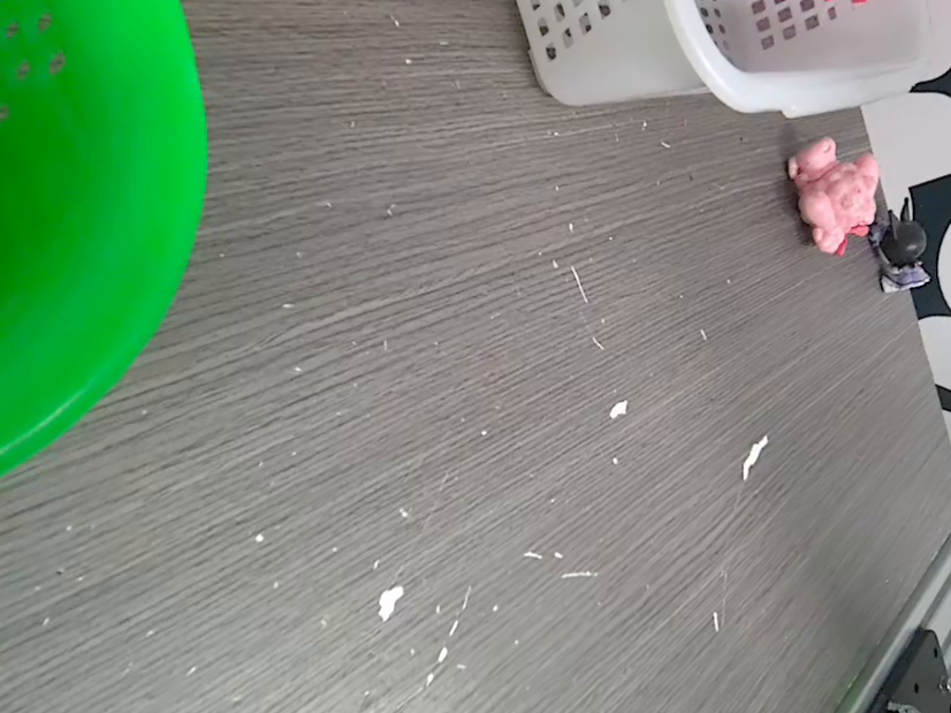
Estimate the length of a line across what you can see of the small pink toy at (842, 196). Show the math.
Physical span ~ 6.4 cm
Edge pixels: (815, 144), (862, 234)
Span in the image = sqrt((862 - 815)**2 + (234 - 144)**2) = 102 px
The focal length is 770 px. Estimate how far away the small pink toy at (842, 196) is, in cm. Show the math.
Depth = focal length * physical span / span in the image = 770 * 6.4 / 102 = 48.3 cm
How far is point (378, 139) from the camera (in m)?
0.287
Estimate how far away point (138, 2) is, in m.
0.136
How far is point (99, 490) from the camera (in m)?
0.204
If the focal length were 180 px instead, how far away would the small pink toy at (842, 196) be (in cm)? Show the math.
Depth = focal length * physical span / span in the image = 180 * 6.4 / 102 = 11.3 cm
